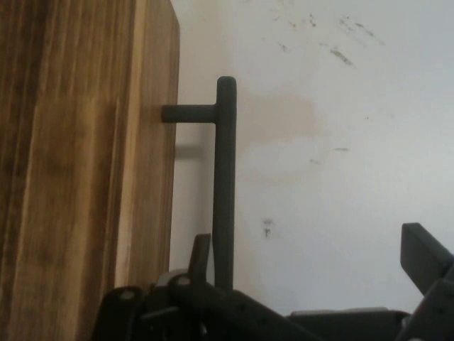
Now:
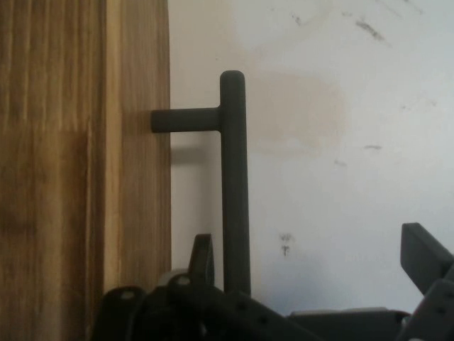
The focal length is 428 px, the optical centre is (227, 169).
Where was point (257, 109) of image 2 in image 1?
[248, 115]
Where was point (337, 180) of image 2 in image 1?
[311, 174]
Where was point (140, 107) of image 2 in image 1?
[154, 98]
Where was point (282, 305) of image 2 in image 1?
[262, 277]
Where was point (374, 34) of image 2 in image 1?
[345, 60]
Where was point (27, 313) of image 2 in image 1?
[62, 232]
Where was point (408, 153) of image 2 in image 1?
[370, 154]
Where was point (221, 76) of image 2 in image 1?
[218, 80]
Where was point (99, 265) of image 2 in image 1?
[118, 200]
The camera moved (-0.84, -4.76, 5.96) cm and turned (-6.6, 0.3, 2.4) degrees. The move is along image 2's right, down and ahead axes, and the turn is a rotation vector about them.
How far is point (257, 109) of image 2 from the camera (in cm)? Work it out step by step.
Same point in image 1: (248, 115)
Lens distortion: small
Without the rotation = (248, 115) rotated by (6.6, -0.3, -2.4) degrees = (243, 63)
Disparity in y = 63 - 109 = -46 px
Pixels from centre = 63 - 169 = -106 px
Depth = (focal length × move down - pixels from centre × move ahead) / disparity = (428 × (-4.76) - (-106) × 5.96) / (-46) = (-2037.28 - (-631.76)) / (-46) = -1405.52 / (-46) = 30.6 cm
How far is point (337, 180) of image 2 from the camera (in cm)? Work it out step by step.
Same point in image 1: (311, 174)
Lens distortion: small
Without the rotation = (311, 174) rotated by (6.6, -0.3, -2.4) degrees = (308, 121)
Disparity in y = 121 - 180 = -59 px
Pixels from centre = 121 - 169 = -48 px
Depth = (focal length × move down - pixels from centre × move ahead) / disparity = (428 × (-4.76) - (-48) × 5.96) / (-59) = (-2037.28 - (-286.08)) / (-59) = -1751.2 / (-59) = 29.7 cm
